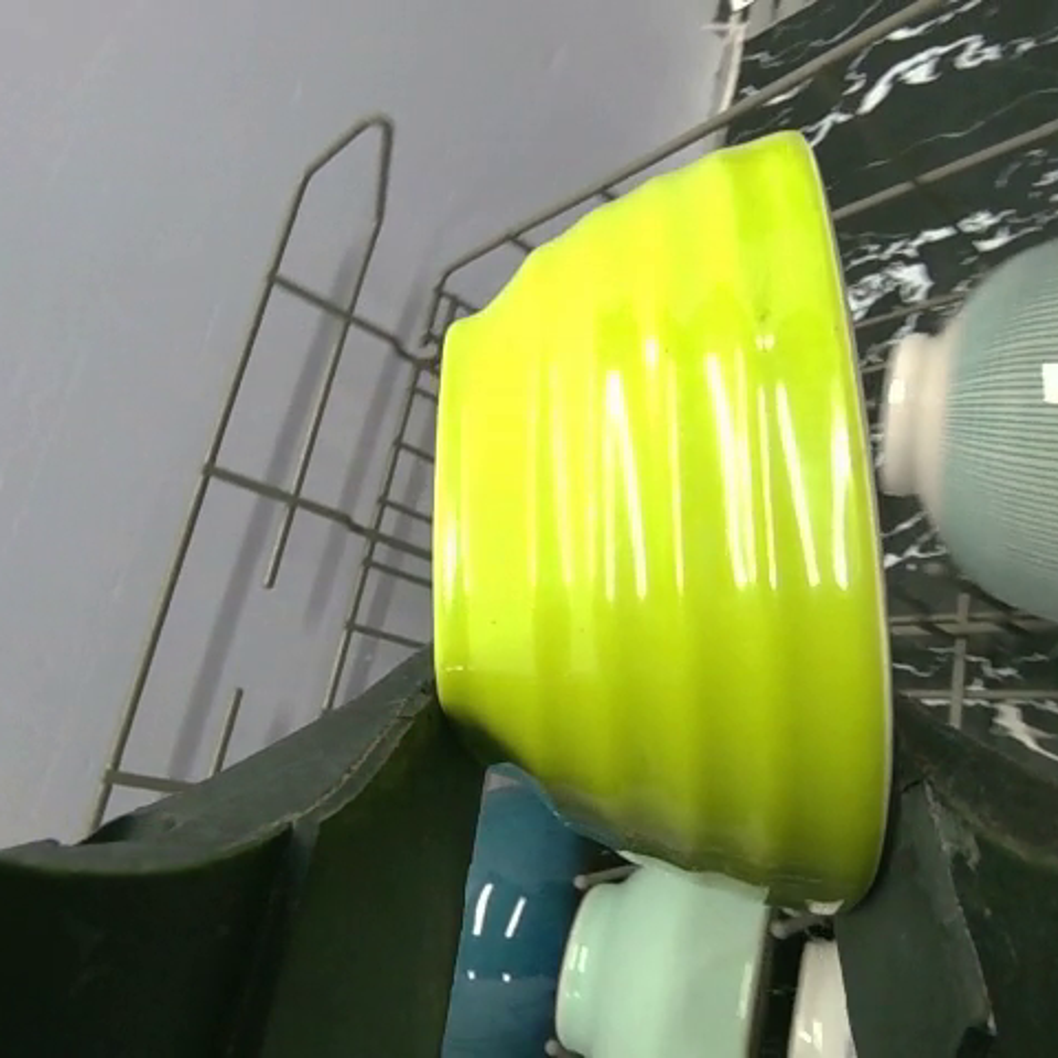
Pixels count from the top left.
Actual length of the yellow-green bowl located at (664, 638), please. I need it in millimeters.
78 millimetres
